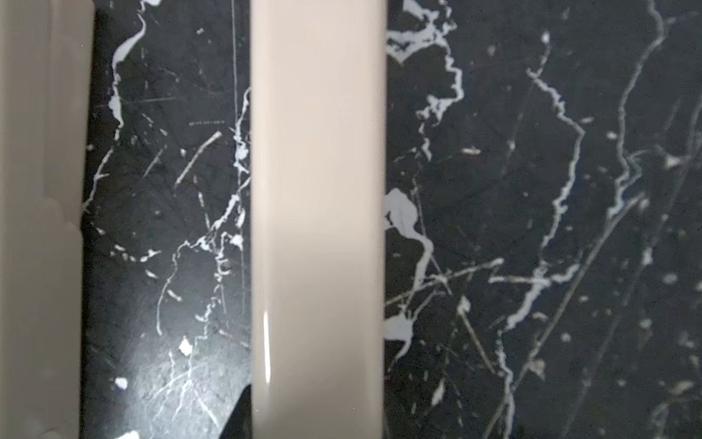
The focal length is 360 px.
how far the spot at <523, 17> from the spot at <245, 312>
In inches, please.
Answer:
About 4.3in apart.
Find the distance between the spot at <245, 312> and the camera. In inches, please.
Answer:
Somewhere near 4.2in.
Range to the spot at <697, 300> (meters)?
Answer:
The spot at <697, 300> sits about 0.099m away.
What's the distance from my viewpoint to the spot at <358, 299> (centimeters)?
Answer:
Its depth is about 7.6cm.
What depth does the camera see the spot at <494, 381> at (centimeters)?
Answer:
10.3cm.
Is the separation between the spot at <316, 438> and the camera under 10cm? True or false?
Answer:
true
